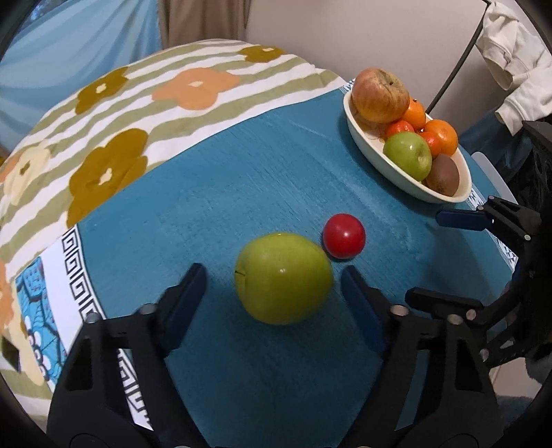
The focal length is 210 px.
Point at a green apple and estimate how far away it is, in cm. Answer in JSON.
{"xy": [282, 274], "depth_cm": 9.2}
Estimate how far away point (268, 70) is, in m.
0.646
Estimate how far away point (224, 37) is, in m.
0.991
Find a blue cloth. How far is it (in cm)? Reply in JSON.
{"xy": [254, 383], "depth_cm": 10.1}
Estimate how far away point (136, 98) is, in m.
0.506
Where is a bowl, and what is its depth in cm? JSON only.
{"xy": [371, 145], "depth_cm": 17.0}
